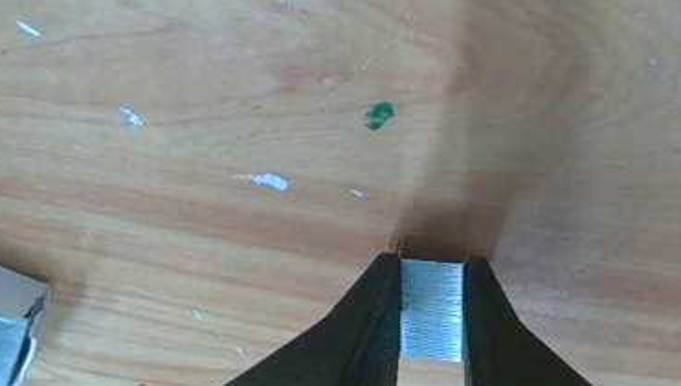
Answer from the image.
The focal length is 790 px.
Prompt: Check whether the distance from the camera to the spot at (167,87) exceeds 0.095 m. Answer yes or no.
Response: Yes.

Prompt: Range to the spot at (680,318)? In m, please. Digits only.
Response: 0.148

Prompt: I want the one farther from the camera, the spot at (474,320) or the spot at (116,10).
Response: spot at (116,10)

Prompt: Depth reading at the spot at (344,234)? In m, please. Digits only.
Response: 0.152

Prompt: From the camera, how far is the spot at (241,355)? In m, please. Digits only.
Response: 0.178

